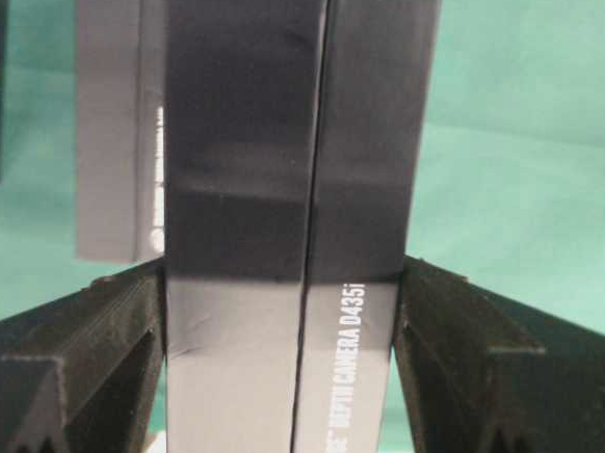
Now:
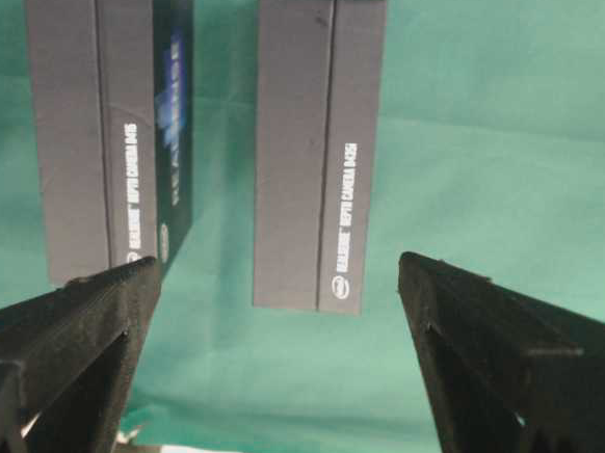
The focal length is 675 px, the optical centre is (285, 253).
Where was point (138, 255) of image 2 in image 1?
[163, 232]
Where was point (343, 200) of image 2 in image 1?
hidden
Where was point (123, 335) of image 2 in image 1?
on the gripper
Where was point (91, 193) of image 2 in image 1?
[122, 172]
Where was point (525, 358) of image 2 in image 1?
on the gripper
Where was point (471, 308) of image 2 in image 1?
on the gripper
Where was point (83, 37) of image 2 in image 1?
[125, 26]
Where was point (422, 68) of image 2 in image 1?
hidden
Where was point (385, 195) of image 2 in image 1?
hidden
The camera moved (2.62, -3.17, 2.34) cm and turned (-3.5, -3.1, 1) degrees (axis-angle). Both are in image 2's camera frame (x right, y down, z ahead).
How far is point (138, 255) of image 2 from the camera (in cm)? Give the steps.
Same point in image 1: (163, 232)
Lens distortion: small
Corrected for the turn = (163, 232) rotated by (3.5, 3.1, -1) degrees = (199, 193)
Shift in y = 193 - 255 = -62 px
Pixels from centre = 193 - 253 = -60 px
Depth = (focal length · move down - pixels from centre · move ahead) / shift = (675 · (-3.17) - (-60) · 2.34) / (-62) = (-2139.75 - (-140.4)) / (-62) = -1999.35 / (-62) = 32.2 cm
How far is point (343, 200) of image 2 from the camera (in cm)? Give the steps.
Same point in image 1: hidden, so can't triangulate
Depth by eye ≈ 30.1 cm
